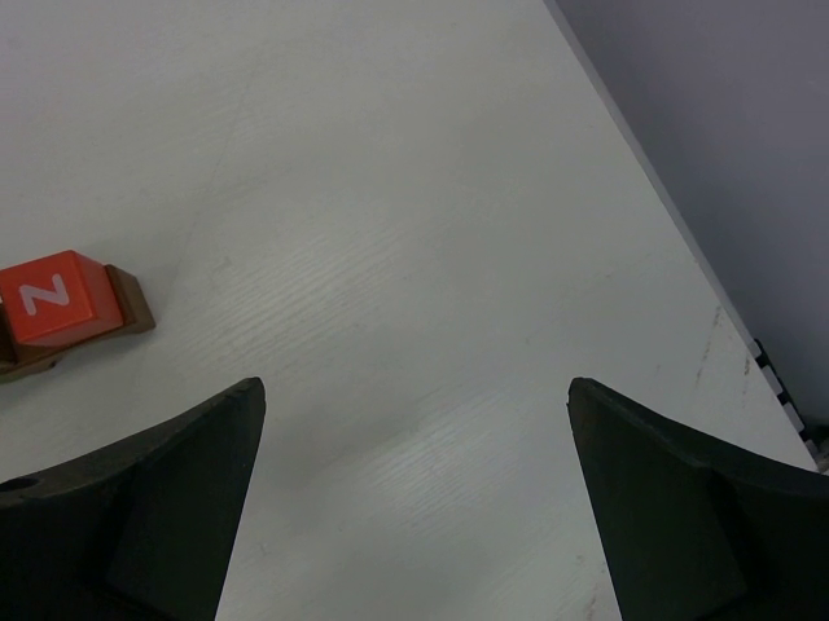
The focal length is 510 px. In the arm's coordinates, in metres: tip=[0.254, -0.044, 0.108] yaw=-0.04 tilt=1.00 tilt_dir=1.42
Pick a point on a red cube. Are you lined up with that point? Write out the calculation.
Red cube: pixel (51, 295)
Spot straight below the gripper: (382, 377)
Error right in the image ≈ -0.132 m
Error up in the image ≈ 0.031 m
Image right, in the arm's axes = (cos(yaw), sin(yaw)) = (cos(-0.04), sin(-0.04)) = (0.999, -0.040)
Image up, in the arm's axes = (-sin(yaw), cos(yaw)) = (0.040, 0.999)
Move = error right × image right + error up × image up = -0.132 × (0.999, -0.040) + 0.031 × (0.040, 0.999) = (-0.131, 0.036) m
New position = tip + move = (0.254, -0.044) + (-0.131, 0.036) = (0.123, -0.008) m
Length of the move = √((-0.131)² + 0.036²) = 0.136 m
Lined up (within 0.02 m)? 0.136 ≥ 0.02, so no
